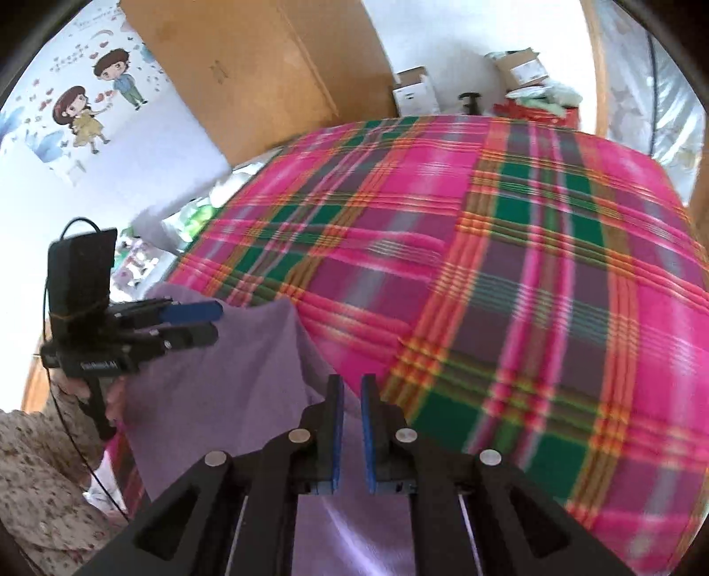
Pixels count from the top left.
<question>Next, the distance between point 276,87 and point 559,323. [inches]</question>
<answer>42.8</answer>
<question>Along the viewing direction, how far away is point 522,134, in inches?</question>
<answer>10.7</answer>
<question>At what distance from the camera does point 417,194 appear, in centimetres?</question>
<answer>26.5</answer>
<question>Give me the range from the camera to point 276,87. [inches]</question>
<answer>28.1</answer>
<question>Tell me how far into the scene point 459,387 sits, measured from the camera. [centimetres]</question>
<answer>15.4</answer>
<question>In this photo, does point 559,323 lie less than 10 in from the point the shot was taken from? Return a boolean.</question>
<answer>true</answer>
